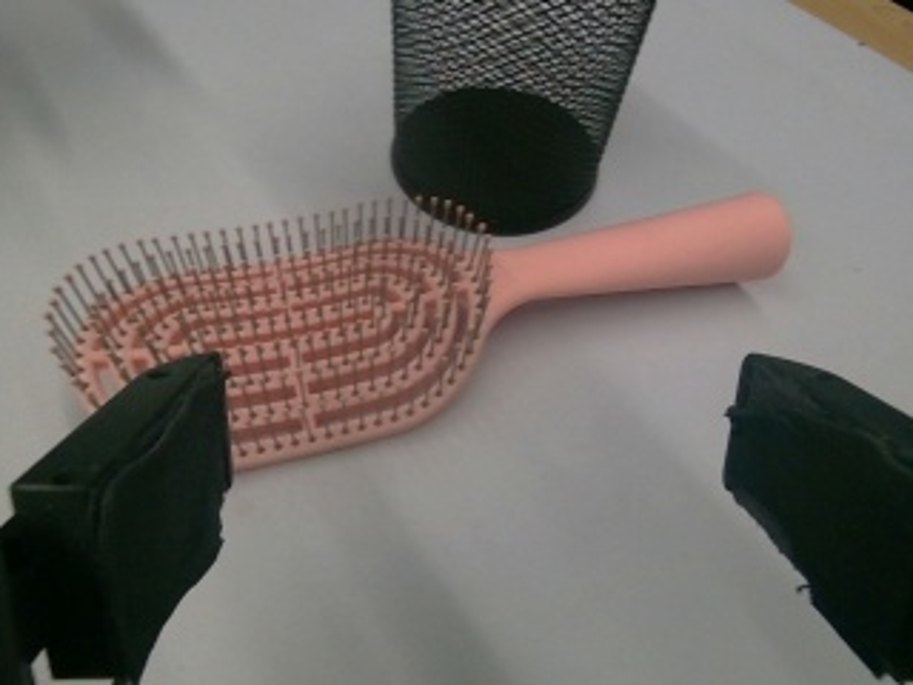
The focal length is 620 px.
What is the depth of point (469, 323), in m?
0.184
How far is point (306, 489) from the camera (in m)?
0.172
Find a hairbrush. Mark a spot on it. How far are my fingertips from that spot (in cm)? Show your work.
Where the fingertips would meet: at (472, 390), depth ≈ 11.2 cm
Hairbrush: at (346, 303), depth ≈ 19.3 cm
Forward = object depth − fingertip depth = 19.3 − 11.2 = 8.1 cm
Right of the fingertips ≈ -3.3 cm
Down from the fingertips ≈ -2.1 cm
Total distance = √(forward² + right² + down²) = √(8.1² + (-3.3)² + (-2.1)²) = 9.0 cm
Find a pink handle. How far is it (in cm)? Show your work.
Location: (711, 244)
Edge pixels: (494, 279), (789, 230)
Span in the image = √((789 − 494)² + (279 − 230)²) = 299 px
Physical span ≈ 9.8 cm
Distance = focal length × physical span ÷ span in the image = 620 × 9.8 ÷ 299 = 20.3 cm
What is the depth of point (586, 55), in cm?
17.4
